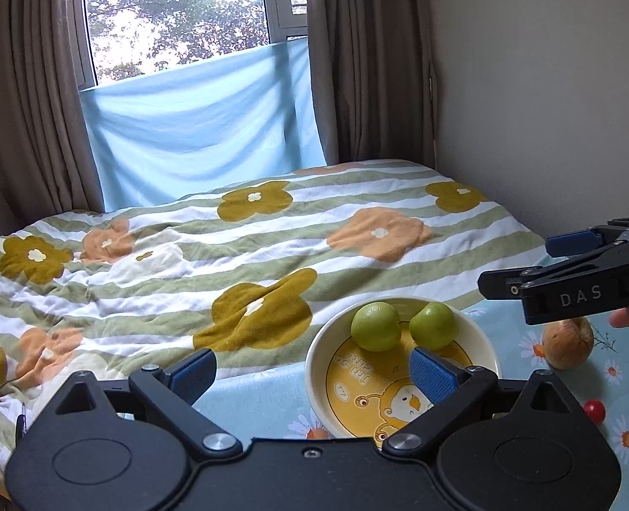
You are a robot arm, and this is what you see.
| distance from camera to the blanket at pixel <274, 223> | 946 millimeters |
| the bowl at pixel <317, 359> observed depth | 304 millimeters |
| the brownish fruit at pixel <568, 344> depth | 248 millimeters |
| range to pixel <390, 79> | 1249 millimeters |
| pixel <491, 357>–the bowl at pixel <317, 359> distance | 183 millimeters |
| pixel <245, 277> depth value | 766 millimeters |
